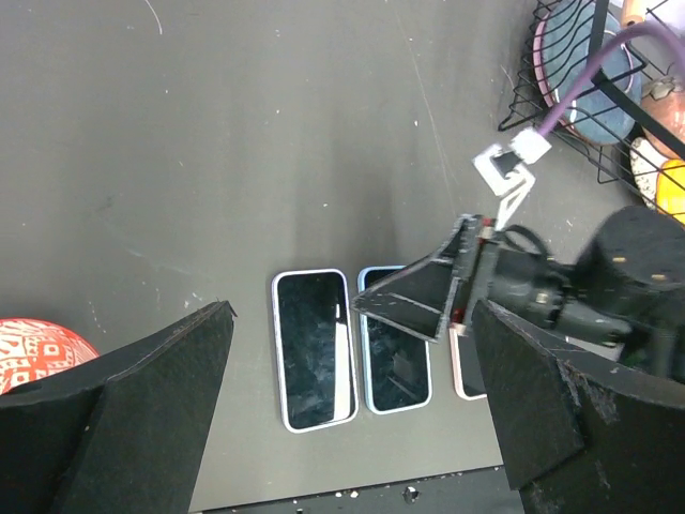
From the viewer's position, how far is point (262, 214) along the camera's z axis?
0.41 m

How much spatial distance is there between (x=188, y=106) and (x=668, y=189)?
0.67m

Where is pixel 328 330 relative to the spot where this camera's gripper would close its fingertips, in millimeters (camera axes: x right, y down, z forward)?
(-21, 53, 266)

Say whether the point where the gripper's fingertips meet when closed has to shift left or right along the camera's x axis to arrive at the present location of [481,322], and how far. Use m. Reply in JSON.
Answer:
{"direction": "right", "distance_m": 0.044}

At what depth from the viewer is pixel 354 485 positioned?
417 mm

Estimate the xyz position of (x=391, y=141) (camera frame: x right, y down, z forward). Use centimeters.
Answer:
(4.9, -13.2, 47.8)

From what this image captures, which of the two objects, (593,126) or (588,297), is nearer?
(588,297)

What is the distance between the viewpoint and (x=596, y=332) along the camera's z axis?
30.3 cm

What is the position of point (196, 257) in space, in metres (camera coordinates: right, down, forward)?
(-0.137, 0.000, 0.378)

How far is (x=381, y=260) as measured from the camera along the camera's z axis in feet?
1.50

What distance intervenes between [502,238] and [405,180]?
0.600ft

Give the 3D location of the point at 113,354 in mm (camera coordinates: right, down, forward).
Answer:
(-54, 22, 95)

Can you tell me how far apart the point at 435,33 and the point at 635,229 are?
0.38 meters

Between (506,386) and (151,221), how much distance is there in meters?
0.34

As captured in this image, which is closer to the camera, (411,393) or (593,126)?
(411,393)

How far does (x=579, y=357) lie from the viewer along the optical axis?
9.2 cm

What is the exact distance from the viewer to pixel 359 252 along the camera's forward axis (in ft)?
1.46

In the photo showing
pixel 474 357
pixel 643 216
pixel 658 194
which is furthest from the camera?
pixel 658 194

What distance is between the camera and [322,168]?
1.438 feet

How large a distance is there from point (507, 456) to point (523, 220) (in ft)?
1.59

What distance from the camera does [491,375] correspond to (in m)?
0.13

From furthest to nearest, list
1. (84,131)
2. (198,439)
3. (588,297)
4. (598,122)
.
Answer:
(598,122) → (84,131) → (588,297) → (198,439)

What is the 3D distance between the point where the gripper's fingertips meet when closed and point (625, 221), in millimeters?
208

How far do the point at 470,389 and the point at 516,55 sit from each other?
455 mm

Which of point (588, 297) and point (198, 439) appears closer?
point (198, 439)

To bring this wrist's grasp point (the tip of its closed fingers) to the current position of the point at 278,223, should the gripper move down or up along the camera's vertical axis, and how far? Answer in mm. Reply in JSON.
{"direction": "up", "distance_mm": 53}

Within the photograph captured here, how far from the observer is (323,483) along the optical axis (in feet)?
1.32
